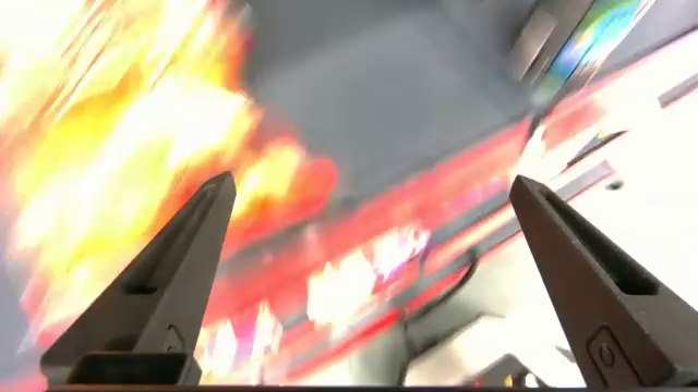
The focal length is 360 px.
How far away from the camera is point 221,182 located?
4.49 inches

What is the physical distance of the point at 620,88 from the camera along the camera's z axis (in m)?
0.303

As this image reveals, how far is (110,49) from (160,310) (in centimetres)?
17.7

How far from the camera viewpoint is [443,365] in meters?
0.892

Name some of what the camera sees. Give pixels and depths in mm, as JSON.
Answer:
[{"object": "blurred bag", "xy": [119, 163], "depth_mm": 194}]

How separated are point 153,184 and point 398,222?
0.164 m

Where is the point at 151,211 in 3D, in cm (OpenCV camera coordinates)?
(-11.3, 0.4, 20.6)

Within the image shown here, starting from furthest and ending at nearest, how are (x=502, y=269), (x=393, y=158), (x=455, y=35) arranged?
(x=502, y=269), (x=455, y=35), (x=393, y=158)

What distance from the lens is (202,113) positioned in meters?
0.195

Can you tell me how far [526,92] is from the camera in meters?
0.278

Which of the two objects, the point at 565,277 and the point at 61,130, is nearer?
the point at 565,277

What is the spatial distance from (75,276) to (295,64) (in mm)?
210

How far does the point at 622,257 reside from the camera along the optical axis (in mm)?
87

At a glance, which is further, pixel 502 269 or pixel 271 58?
pixel 502 269

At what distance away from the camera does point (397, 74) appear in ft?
0.941

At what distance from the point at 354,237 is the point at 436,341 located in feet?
2.873

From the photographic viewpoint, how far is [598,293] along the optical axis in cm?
8.2

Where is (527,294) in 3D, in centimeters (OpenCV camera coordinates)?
(56.6, 28.7, 113.8)
